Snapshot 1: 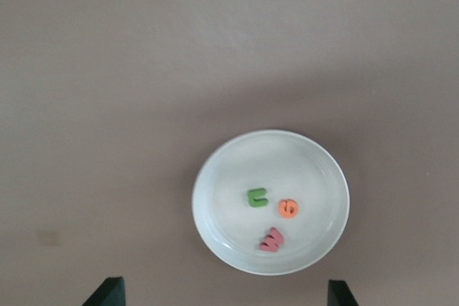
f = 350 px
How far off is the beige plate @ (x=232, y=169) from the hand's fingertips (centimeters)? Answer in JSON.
{"estimate_cm": 28.3}
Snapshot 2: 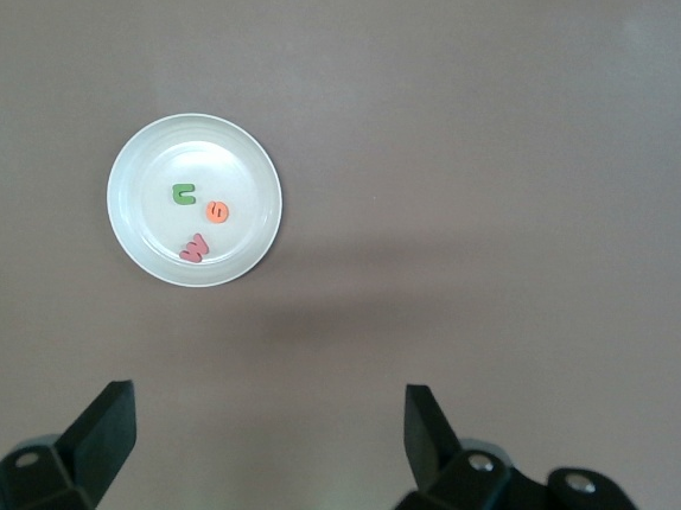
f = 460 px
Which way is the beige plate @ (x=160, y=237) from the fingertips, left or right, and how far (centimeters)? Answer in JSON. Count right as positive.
{"right_cm": -15.6}
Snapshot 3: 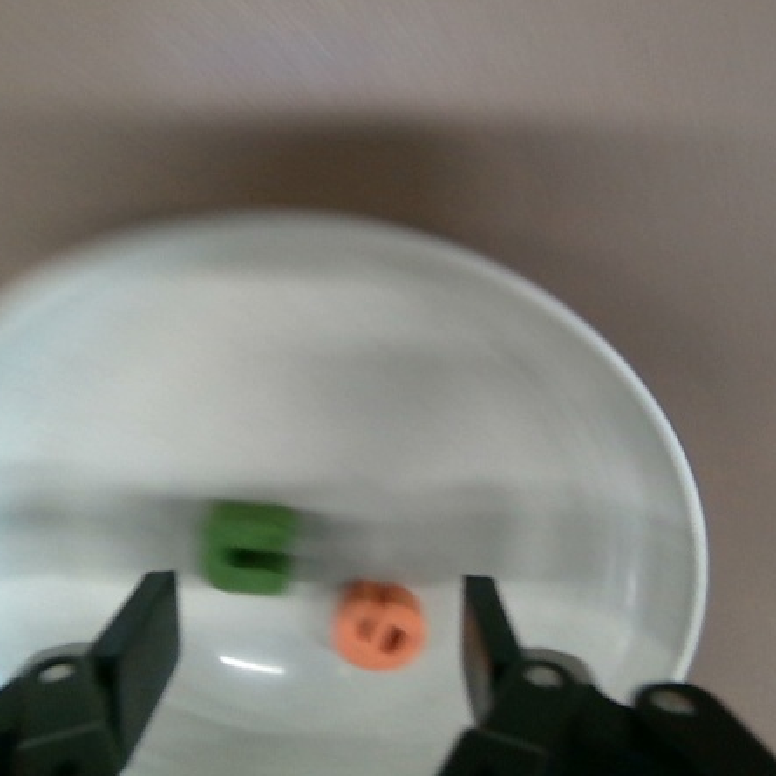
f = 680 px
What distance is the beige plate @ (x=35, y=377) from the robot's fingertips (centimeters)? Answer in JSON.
{"estimate_cm": 8.6}
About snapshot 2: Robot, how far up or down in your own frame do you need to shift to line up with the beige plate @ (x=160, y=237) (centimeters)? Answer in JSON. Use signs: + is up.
{"up_cm": 0.3}
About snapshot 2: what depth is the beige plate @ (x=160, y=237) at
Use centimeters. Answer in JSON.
{"estimate_cm": 54.4}
